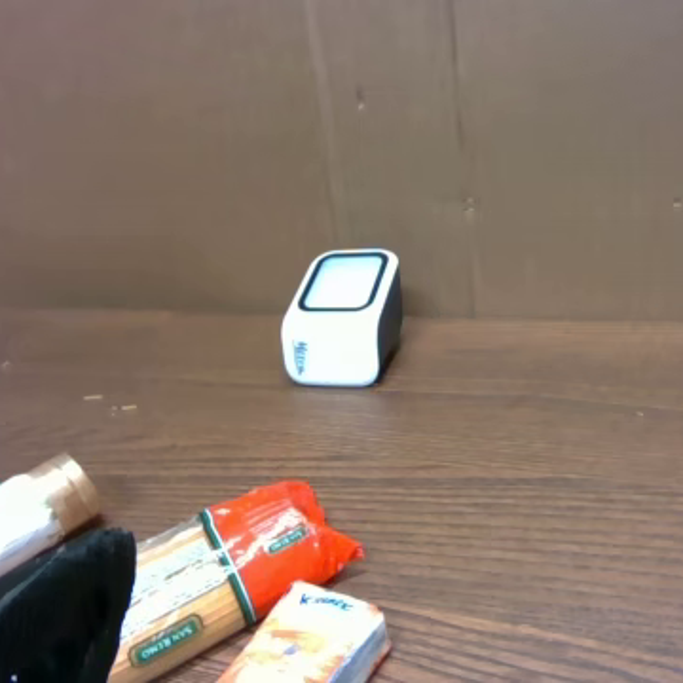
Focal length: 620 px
From the wrist camera view, how far is the orange-and-white tissue pack from the fingertips?
Answer: roughly 20.8 centimetres
Estimate the sideways and vertical offset of the spaghetti bag at [222, 566] from the gripper's line of sight.
Answer: left: 10.4 centimetres, down: 16.5 centimetres
gripper pushed 10 centimetres where it points... still short of the spaghetti bag at [222, 566]? Write 1 for yes and 0 for no.
Answer: 1
